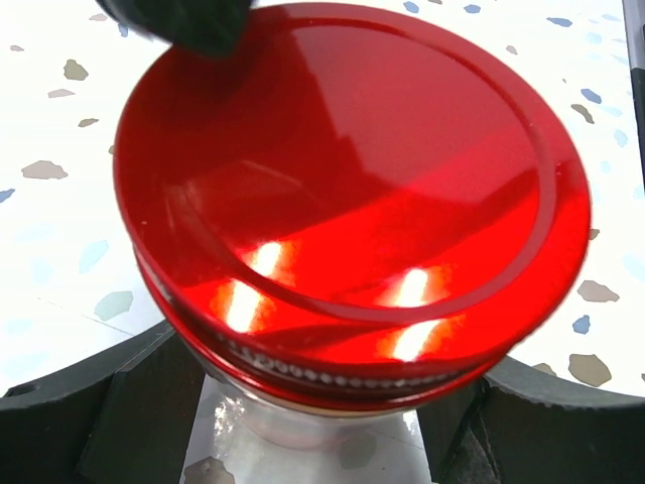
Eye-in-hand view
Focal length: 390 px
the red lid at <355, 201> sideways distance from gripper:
1 centimetre to the right
